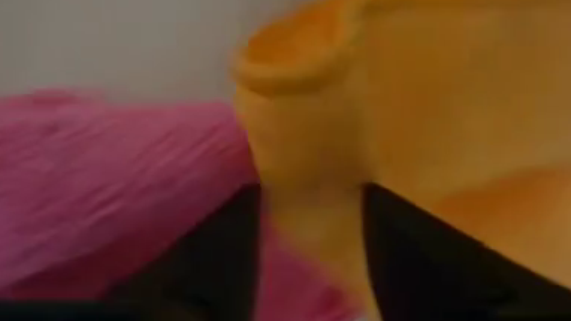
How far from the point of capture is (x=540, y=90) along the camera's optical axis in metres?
0.160

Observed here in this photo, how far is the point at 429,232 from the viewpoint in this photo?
0.270 ft

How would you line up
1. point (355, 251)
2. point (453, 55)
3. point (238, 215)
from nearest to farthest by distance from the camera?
point (238, 215), point (355, 251), point (453, 55)

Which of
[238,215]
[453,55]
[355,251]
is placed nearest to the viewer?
[238,215]

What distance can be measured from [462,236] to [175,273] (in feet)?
0.150

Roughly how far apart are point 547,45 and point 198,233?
13.9 centimetres

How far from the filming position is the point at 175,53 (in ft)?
0.573

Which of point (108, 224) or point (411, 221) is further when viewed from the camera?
point (108, 224)

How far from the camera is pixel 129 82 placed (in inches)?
6.81

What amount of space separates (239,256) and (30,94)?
135 mm

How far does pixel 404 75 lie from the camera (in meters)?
0.147

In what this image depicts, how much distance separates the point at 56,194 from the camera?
15.2 centimetres

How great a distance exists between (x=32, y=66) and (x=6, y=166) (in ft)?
0.134

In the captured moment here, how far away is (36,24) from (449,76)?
0.480ft

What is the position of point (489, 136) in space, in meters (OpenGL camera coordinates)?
(0.065, 0.008, -0.155)

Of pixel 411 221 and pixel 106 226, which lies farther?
pixel 106 226

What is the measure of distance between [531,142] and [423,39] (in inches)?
1.97

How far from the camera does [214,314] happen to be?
6.0 cm

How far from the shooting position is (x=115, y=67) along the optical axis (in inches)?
6.82

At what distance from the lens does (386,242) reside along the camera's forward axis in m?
0.090

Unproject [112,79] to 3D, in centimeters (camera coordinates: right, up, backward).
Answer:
(-6.3, 2.9, -17.3)

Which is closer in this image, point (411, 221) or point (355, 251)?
point (411, 221)

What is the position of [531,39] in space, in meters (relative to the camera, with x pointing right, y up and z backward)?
(0.081, 0.040, -0.159)
